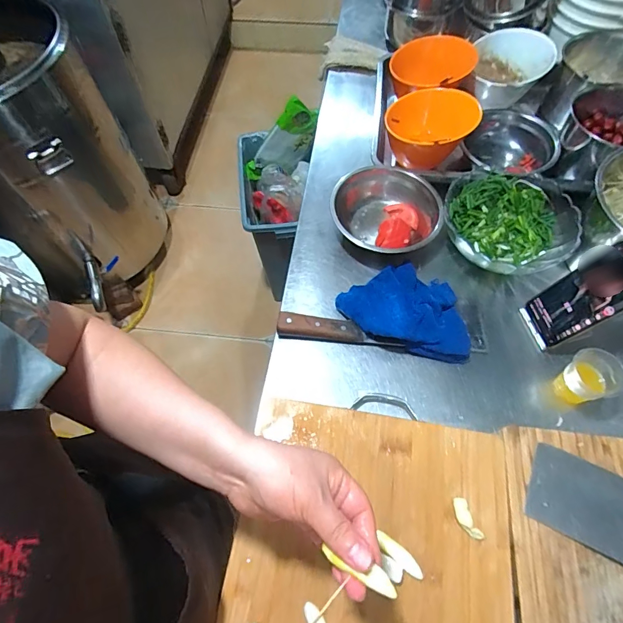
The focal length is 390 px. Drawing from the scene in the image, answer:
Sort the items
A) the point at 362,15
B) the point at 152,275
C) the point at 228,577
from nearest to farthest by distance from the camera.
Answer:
the point at 228,577 < the point at 362,15 < the point at 152,275

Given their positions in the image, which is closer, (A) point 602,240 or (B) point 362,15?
(A) point 602,240

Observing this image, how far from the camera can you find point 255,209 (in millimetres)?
1119

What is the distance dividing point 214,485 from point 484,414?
36.6cm

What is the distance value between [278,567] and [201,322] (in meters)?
1.225

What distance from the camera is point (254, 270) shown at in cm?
149.5

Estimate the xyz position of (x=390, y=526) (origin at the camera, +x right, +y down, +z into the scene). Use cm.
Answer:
(8.7, 23.6, 43.2)

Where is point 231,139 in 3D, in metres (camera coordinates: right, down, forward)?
(-0.350, -0.753, 1.723)

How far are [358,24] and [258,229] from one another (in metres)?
0.538

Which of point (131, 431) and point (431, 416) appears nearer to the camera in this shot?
point (131, 431)

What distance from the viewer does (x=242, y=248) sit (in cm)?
146.4

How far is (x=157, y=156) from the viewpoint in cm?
157.8

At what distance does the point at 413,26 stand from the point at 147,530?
105.2cm

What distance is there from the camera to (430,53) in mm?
749

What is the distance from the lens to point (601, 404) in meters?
0.521

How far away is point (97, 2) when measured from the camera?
3.834ft

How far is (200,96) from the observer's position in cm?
174.6

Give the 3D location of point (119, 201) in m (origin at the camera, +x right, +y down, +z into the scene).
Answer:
(-0.752, -0.433, 1.540)

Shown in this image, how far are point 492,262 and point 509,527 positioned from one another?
33.8cm

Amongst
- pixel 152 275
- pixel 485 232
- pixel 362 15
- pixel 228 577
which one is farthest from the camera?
pixel 152 275

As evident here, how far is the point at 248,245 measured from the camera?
57.46 inches

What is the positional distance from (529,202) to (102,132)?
144.5 cm

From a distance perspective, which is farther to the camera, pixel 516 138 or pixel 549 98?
pixel 549 98
